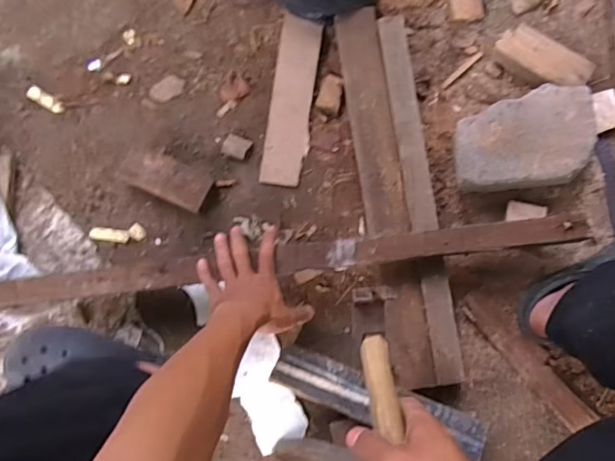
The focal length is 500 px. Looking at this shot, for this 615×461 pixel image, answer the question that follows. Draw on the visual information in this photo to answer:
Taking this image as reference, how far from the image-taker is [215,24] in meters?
0.80

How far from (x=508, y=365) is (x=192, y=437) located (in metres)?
0.51

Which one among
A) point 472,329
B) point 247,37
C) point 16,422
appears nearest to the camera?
point 16,422

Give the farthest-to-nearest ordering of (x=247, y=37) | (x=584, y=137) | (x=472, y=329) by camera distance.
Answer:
(x=247, y=37) > (x=472, y=329) > (x=584, y=137)

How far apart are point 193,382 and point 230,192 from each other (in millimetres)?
440

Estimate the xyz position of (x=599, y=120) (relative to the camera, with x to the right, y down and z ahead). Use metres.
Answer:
(0.438, -0.165, 0.689)

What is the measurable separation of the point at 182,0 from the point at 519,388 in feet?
2.57

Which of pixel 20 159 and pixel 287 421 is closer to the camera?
pixel 287 421

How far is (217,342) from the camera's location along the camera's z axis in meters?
0.45

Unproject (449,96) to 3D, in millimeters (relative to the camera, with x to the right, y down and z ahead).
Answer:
(226, -212, 759)

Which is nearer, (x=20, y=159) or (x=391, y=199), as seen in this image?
(x=391, y=199)

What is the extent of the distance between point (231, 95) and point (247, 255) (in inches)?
10.80

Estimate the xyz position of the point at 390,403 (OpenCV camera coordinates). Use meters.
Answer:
(0.071, 0.145, 0.415)

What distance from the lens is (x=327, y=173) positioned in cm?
76.2

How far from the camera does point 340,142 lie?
0.77 metres

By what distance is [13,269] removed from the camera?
77.5 cm

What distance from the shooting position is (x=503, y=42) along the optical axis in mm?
707

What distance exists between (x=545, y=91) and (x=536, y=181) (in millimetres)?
128

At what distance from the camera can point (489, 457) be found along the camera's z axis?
691mm

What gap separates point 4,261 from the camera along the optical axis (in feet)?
2.58

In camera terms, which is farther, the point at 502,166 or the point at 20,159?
the point at 20,159

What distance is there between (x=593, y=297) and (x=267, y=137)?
19.97 inches

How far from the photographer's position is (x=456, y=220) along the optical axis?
728mm
